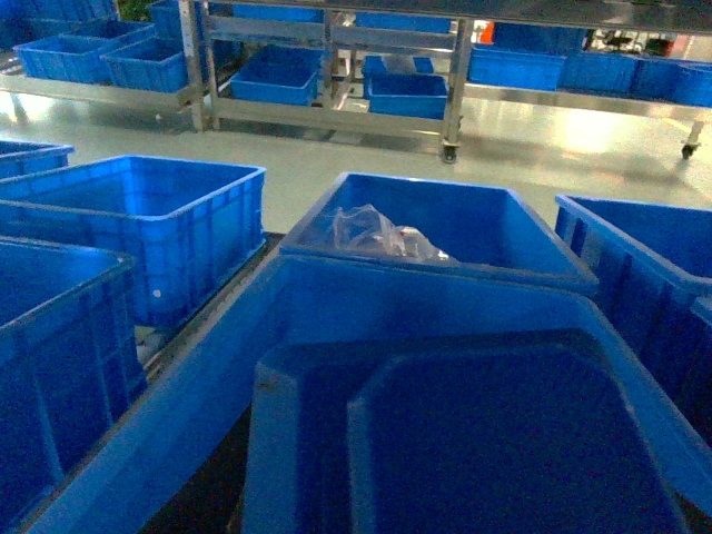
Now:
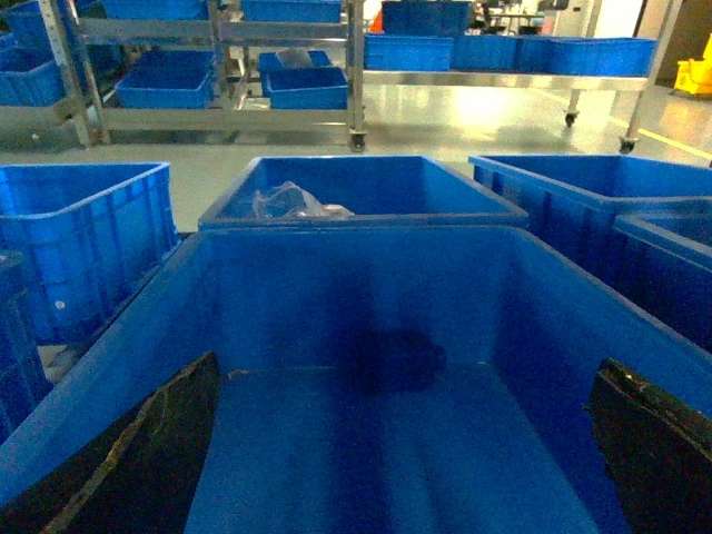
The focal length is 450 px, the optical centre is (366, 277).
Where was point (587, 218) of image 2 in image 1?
[666, 292]
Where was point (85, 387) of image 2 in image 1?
[166, 406]
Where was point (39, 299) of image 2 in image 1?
[142, 287]
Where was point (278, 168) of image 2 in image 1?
[363, 186]
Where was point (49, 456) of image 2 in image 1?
[134, 464]
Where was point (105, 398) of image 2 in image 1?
[180, 415]
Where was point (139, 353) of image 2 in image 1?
[213, 374]
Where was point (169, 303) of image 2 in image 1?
[244, 327]
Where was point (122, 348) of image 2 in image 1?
[200, 372]
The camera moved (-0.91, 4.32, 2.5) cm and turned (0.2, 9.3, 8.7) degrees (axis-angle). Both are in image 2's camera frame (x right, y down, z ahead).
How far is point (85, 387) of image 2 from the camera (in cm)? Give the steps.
Match in image 1: (166, 406)
Lens distortion: small
Corrected for the turn = (166, 406) rotated by (-0.2, -9.3, -8.7) degrees = (96, 456)
Parallax in y = 456 − 387 = 69 px
Pixels from centre = 456 − 277 = 179 px
Depth = (focal length × move down − pixels from centre × move ahead) / parallax = (450 × 4.32 − 179 × 2.5) / 69 = (1944 − 447.5) / 69 = 1496.5 / 69 = 21.7 cm
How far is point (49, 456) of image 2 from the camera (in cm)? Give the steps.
Match in image 1: (134, 464)
Lens distortion: small
Corrected for the turn = (134, 464) rotated by (-0.2, -9.3, -8.7) degrees = (68, 527)
Parallax in y = 527 − 456 = 71 px
Pixels from centre = 527 − 277 = 250 px
Depth = (focal length × move down − pixels from centre × move ahead) / parallax = (450 × 4.32 − 250 × 2.5) / 71 = (1944 − 625) / 71 = 1319 / 71 = 18.6 cm
